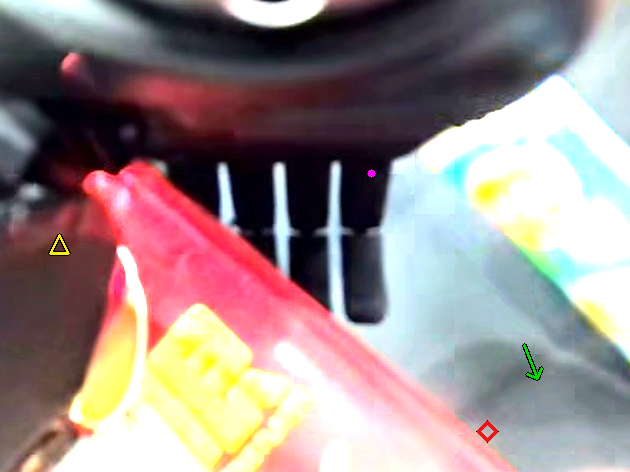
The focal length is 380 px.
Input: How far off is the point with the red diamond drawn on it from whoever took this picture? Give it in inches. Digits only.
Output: 11.5
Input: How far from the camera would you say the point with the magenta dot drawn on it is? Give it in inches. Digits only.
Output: 4.0
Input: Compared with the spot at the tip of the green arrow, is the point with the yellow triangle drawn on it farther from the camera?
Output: no
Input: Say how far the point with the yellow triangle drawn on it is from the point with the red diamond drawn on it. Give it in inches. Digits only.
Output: 12.7
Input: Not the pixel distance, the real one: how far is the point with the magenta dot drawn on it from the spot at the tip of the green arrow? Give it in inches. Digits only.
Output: 11.0
